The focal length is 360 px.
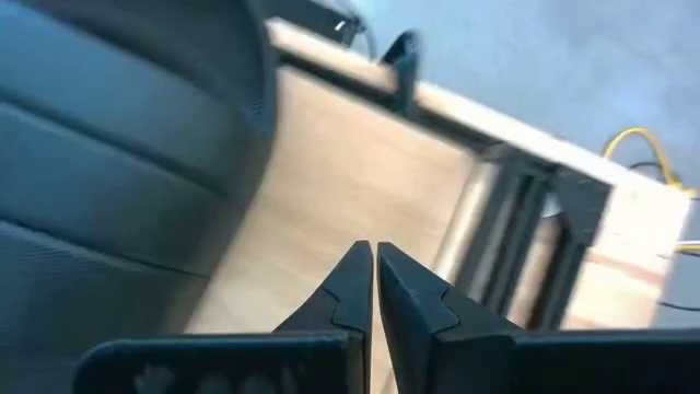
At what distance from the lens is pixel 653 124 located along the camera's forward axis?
1254mm

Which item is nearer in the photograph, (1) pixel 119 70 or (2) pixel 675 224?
(1) pixel 119 70

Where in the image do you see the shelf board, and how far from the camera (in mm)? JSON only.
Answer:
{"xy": [329, 176], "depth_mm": 163}

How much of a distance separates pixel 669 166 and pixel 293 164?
1610 millimetres

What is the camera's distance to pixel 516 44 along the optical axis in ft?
3.879

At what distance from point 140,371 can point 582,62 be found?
151.4 cm

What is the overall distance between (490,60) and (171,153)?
1.252m

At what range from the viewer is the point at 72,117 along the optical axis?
10.8 cm

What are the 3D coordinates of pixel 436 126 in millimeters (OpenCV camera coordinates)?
(78, -65, 323)

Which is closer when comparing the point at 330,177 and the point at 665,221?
the point at 330,177

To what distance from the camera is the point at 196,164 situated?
120 millimetres

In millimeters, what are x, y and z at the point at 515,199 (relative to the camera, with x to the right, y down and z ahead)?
(155, 2, 334)

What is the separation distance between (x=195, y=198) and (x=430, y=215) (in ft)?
0.339

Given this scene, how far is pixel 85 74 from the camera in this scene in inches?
4.28

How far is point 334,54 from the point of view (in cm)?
30.6

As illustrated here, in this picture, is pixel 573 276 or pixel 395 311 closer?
pixel 395 311

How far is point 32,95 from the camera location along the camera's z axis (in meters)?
0.105

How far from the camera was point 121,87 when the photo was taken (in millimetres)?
111
